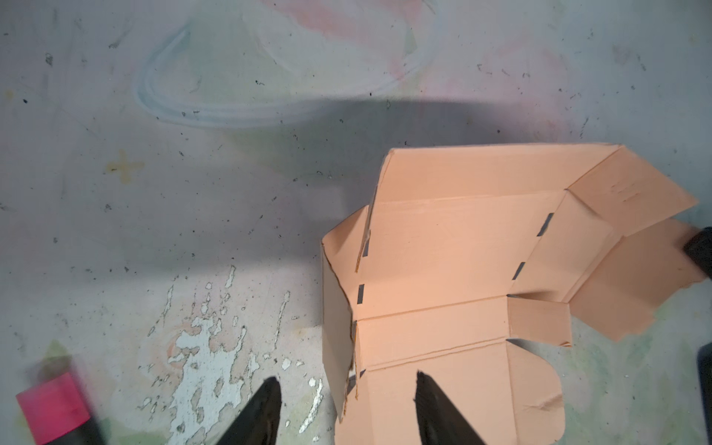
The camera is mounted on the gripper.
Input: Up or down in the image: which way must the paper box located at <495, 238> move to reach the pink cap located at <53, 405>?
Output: Down
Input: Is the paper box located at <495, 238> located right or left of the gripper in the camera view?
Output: Right
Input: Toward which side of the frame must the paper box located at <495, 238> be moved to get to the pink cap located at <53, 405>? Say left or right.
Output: Left
